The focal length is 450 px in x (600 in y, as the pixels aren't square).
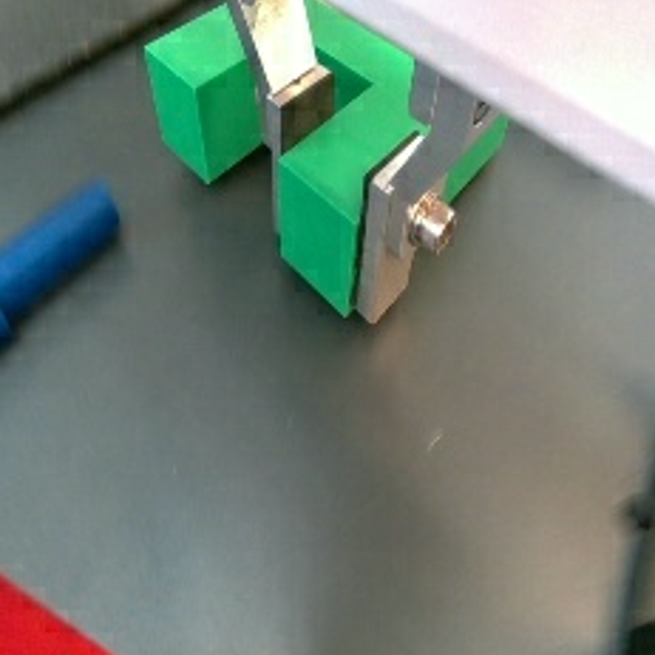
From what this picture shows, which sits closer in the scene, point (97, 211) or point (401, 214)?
point (401, 214)

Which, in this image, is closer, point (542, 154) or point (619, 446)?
point (619, 446)

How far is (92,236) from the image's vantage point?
15.1cm

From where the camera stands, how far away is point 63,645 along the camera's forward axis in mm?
44

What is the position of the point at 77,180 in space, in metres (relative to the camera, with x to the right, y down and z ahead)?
(-0.104, -0.046, 0.181)

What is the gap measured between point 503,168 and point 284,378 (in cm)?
12.1

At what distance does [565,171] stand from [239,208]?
5.40 inches

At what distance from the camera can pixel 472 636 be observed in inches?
4.08

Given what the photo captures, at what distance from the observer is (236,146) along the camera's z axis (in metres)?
0.185

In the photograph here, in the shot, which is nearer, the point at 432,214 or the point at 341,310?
the point at 432,214

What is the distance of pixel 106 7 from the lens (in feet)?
0.743

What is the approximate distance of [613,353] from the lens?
14.5 cm

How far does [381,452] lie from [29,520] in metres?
0.096

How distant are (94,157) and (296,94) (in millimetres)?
104

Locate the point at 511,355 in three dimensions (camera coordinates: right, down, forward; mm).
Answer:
(59, 7, 144)

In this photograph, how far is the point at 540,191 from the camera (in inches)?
7.28

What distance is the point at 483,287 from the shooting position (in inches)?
6.21

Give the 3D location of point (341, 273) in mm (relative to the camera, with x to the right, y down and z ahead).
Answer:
(4, -13, 140)

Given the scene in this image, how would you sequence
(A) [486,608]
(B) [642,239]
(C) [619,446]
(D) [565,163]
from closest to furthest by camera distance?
1. (A) [486,608]
2. (C) [619,446]
3. (B) [642,239]
4. (D) [565,163]

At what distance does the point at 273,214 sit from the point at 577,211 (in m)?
0.120

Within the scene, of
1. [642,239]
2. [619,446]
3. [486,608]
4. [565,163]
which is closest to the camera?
[486,608]

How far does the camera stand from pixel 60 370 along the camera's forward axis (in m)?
0.136

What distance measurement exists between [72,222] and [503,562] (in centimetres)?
15.3
